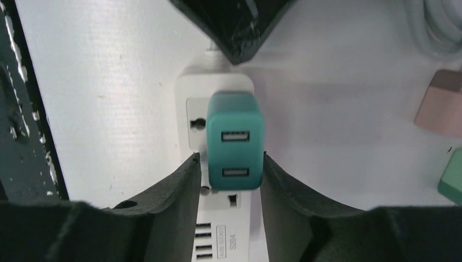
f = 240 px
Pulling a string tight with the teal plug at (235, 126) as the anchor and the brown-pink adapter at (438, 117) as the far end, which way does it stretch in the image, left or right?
Right.
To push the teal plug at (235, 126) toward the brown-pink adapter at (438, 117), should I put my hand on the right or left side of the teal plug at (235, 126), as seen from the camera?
Left.
